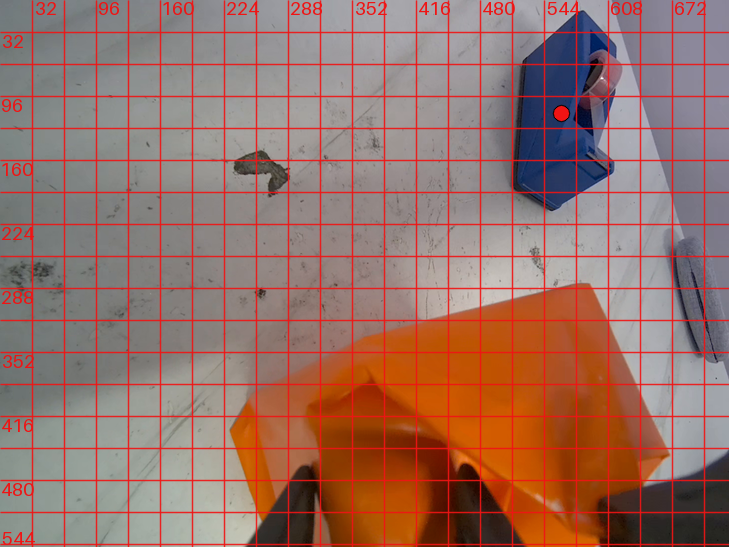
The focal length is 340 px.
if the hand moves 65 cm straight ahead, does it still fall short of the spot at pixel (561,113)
no
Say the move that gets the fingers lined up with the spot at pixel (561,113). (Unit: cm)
15.9 to the right and 8.8 up
